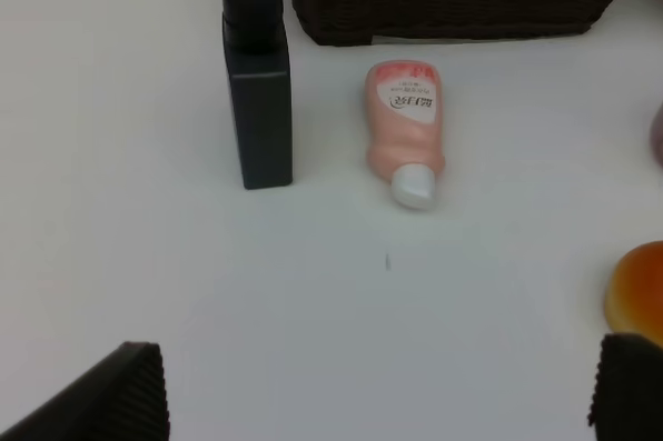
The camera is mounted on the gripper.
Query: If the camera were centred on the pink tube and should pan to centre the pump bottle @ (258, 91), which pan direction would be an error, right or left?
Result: right
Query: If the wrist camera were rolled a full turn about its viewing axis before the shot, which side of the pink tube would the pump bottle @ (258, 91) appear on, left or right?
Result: left
